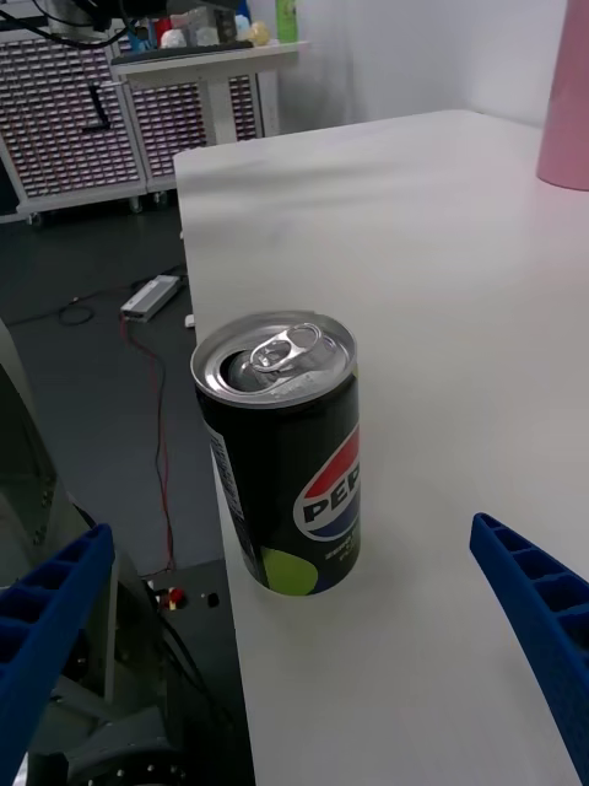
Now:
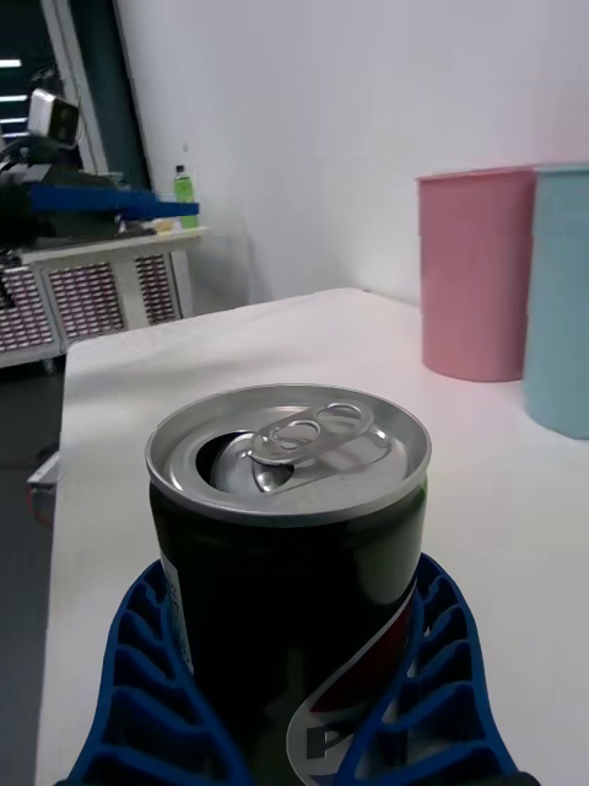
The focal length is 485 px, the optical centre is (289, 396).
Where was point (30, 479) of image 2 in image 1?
[123, 307]
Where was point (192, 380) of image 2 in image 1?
[297, 182]
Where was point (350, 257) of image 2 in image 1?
[469, 70]
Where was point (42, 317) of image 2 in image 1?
[128, 151]
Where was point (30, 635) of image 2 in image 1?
[129, 433]
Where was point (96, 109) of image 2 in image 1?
out of view
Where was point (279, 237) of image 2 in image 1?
[387, 51]
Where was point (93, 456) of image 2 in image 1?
[211, 235]
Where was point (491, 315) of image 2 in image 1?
out of view
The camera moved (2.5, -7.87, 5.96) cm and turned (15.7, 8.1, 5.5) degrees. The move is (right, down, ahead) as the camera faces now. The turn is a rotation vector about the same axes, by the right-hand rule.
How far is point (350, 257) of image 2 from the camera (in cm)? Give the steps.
Match in image 1: (469, 70)
Lens distortion: too large to triangulate
Estimated depth ≈ 106.2 cm
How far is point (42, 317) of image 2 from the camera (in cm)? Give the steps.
Match in image 1: (128, 151)
Lens distortion: small
Corrected for the turn = (128, 151) rotated by (-15.7, -8.1, -5.5) degrees = (50, 310)
Disparity in x = 50 − 42 = 8 px, too small to triangulate
Estimated depth ≈ 323.6 cm
